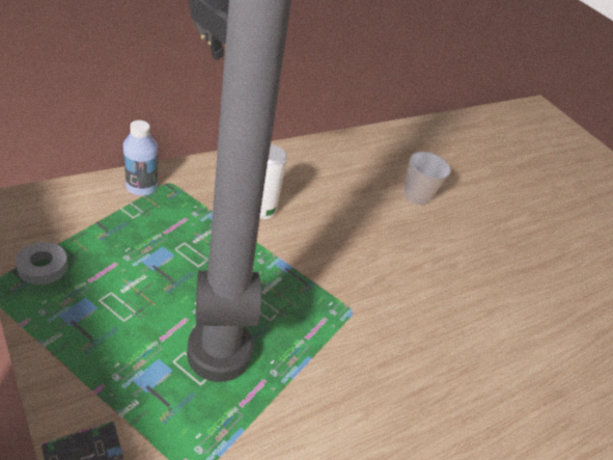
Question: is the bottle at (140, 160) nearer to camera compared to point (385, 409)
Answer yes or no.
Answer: no

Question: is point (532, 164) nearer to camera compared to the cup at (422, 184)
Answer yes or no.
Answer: no

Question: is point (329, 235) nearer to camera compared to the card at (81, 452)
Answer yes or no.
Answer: no

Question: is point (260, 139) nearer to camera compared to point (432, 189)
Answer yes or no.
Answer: yes

